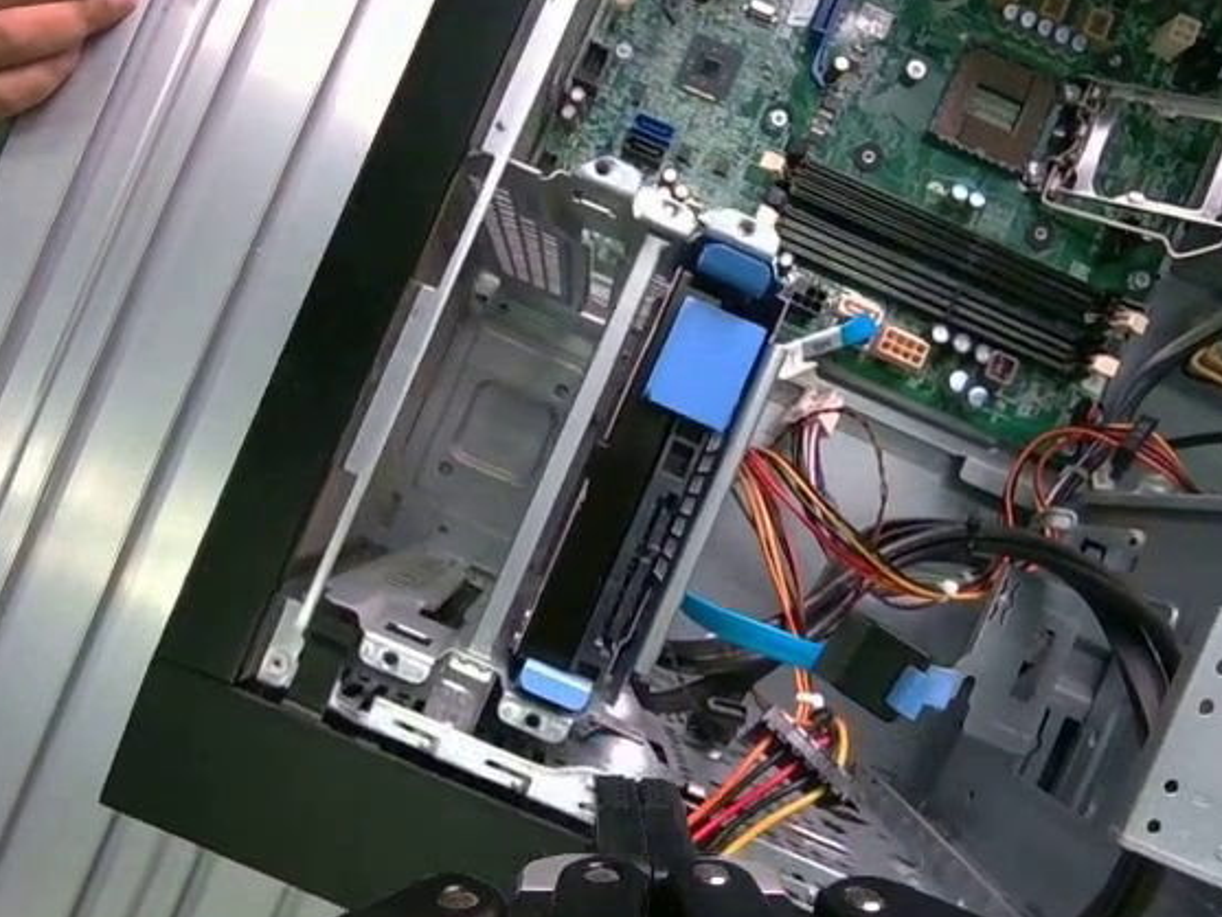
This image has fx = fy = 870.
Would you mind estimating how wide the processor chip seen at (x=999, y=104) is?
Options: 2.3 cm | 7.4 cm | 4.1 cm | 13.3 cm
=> 4.1 cm
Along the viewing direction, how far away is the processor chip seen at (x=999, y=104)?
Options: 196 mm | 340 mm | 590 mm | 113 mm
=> 340 mm
